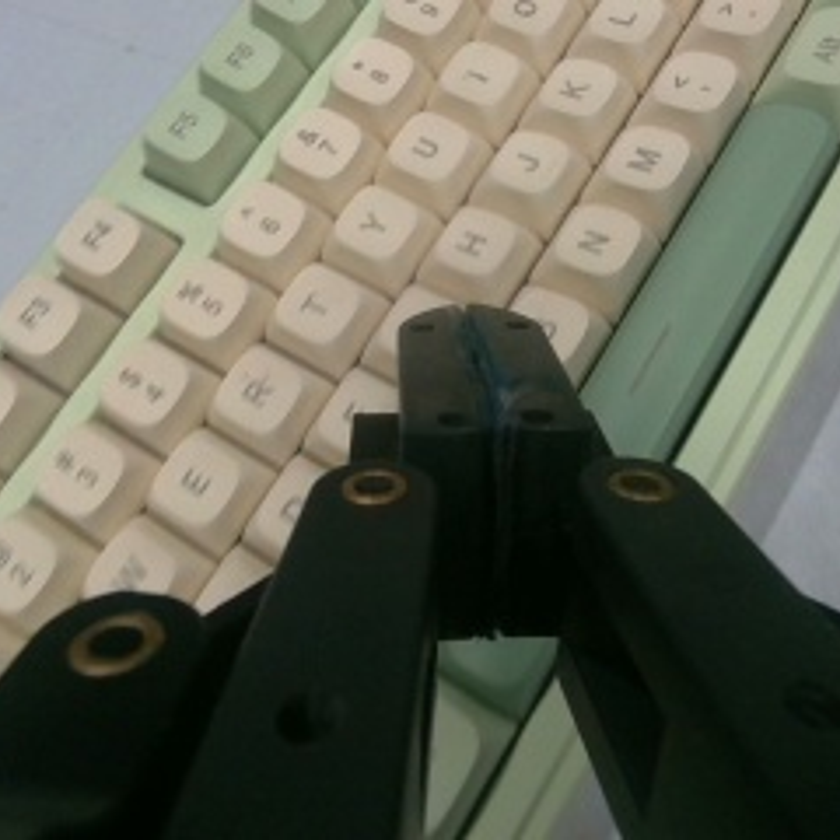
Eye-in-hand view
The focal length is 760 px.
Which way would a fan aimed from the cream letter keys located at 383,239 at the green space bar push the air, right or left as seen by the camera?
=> right
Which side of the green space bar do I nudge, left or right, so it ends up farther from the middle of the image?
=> left
